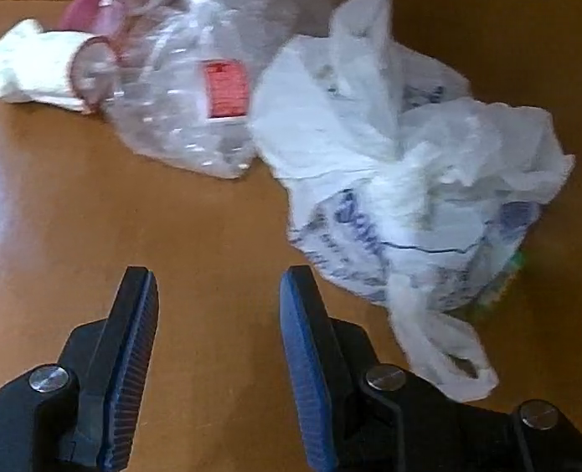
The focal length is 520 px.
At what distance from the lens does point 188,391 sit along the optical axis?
0.184 meters

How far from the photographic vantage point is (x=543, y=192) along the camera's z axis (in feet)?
0.654

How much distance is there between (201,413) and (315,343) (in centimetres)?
9.9

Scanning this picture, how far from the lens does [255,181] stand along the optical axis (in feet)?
0.800

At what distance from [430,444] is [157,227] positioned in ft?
0.563

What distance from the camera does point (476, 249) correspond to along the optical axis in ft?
0.642

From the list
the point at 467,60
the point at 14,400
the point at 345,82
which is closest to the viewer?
the point at 14,400

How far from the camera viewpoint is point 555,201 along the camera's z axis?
0.687 ft

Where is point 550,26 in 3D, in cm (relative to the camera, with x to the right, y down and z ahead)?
(12.7, -9.2, 20.8)

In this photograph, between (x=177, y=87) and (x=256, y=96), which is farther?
(x=177, y=87)

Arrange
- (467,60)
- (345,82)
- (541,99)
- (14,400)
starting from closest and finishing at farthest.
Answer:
(14,400) < (345,82) < (541,99) < (467,60)

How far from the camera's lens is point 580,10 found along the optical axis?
0.185m

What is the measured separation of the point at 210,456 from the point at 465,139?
147 millimetres

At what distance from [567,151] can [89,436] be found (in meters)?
0.210

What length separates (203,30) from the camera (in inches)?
8.98

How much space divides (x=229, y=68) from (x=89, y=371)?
165 mm

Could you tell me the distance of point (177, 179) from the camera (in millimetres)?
238

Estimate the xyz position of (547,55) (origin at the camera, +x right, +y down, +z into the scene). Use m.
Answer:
(0.125, -0.079, 0.213)

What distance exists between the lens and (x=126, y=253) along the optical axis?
0.212 metres

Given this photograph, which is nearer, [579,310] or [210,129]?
[579,310]

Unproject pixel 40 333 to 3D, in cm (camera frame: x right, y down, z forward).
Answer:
(-9.6, 4.1, 18.4)

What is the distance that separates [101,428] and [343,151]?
136mm

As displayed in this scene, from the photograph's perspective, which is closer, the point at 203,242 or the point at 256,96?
the point at 256,96
